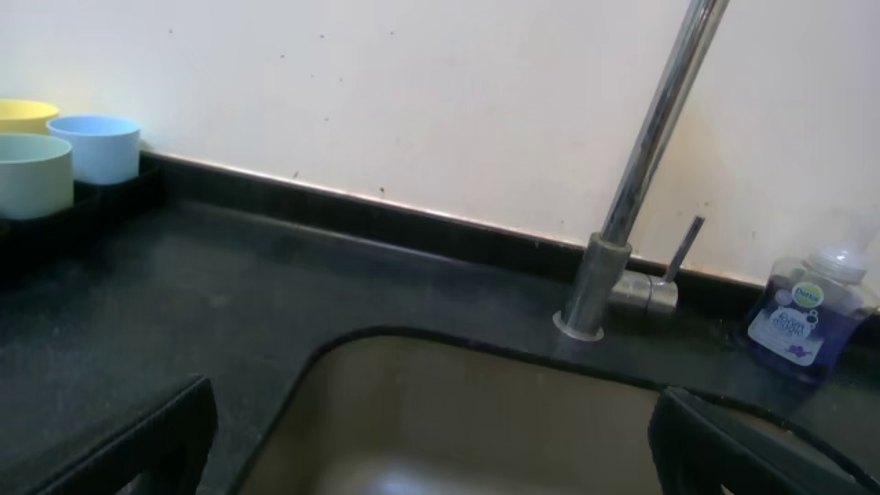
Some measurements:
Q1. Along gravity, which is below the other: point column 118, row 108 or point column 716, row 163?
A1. point column 118, row 108

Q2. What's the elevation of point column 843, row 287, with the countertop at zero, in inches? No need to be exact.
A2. 4

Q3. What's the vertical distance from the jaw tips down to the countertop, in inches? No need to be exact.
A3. 7

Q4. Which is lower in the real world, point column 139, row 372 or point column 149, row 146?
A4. point column 139, row 372

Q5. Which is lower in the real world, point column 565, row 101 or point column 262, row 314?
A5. point column 262, row 314

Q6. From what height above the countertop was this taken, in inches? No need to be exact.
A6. 9

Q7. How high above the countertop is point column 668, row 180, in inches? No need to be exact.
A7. 5

